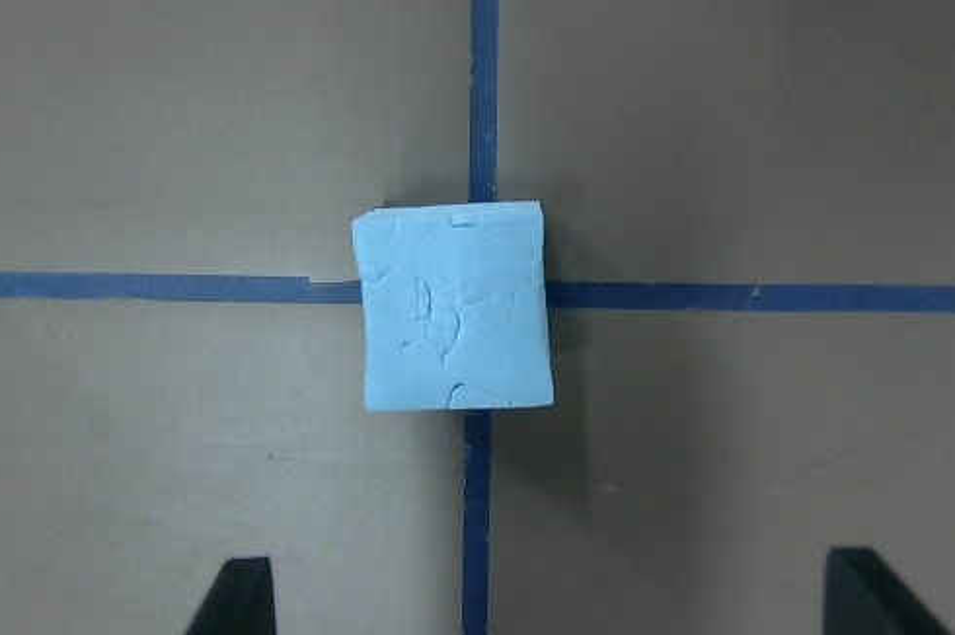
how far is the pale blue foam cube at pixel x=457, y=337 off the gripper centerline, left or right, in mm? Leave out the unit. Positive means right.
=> -18
